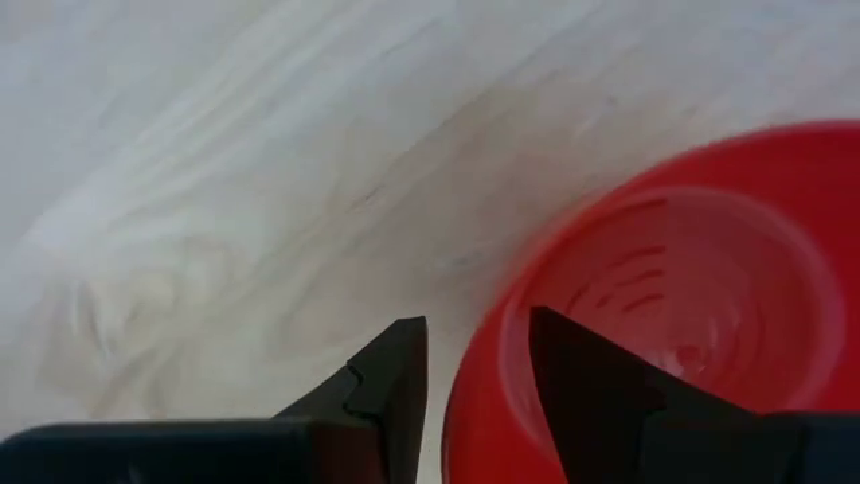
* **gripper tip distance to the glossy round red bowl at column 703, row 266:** 5.9 cm
